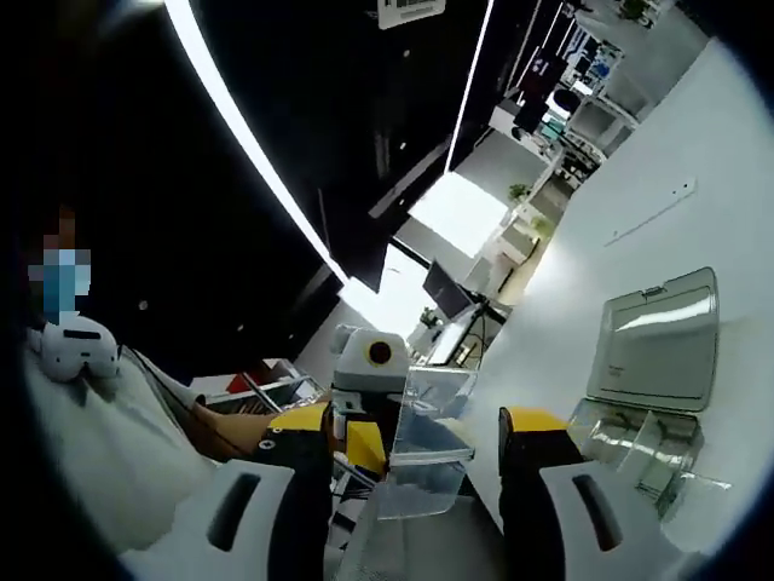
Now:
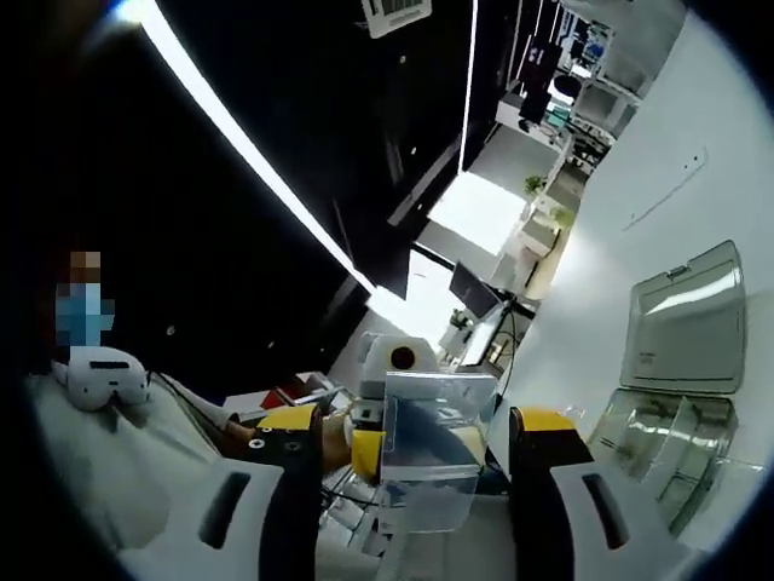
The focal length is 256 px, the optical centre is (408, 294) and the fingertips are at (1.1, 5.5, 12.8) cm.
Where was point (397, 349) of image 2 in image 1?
[375, 343]
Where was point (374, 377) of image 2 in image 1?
[354, 369]
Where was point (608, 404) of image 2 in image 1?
[573, 414]
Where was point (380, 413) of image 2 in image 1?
[360, 404]
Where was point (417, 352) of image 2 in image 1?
[393, 348]
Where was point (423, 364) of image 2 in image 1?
[399, 360]
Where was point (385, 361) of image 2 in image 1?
[363, 354]
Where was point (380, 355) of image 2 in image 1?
[358, 348]
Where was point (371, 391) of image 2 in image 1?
[351, 383]
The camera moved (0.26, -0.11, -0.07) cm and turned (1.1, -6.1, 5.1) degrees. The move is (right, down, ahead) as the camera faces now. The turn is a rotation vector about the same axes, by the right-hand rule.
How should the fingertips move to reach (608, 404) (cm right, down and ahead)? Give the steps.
Same point in image 1: (573, 414)
Lens distortion: too large to triangulate
Depth by eye: about 19.3 cm
Right of the camera: about 21.8 cm
Down from the camera: about 12.0 cm
Offset = (right, down, depth) - fingertips = (21.8, 12.0, 19.3) - (1.1, 5.5, 12.8) = (20.7, 6.5, 6.5) cm
Between the fingers? no
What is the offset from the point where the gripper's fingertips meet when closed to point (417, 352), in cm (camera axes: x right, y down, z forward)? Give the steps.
Same point in image 1: (393, 348)
Lens distortion: small
Corrected for the turn = (393, 348) rotated by (-1.1, 6.1, -5.1) degrees = (425, 353)
Disparity in x = 425 - 417 = 8 px, too small to triangulate
Depth by eye: about 23.6 cm
Right of the camera: about 0.9 cm
Down from the camera: about 5.5 cm
Offset = (right, down, depth) - fingertips = (0.9, 5.5, 23.6) - (1.1, 5.5, 12.8) = (-0.2, 0.0, 10.8) cm
Between the fingers? no
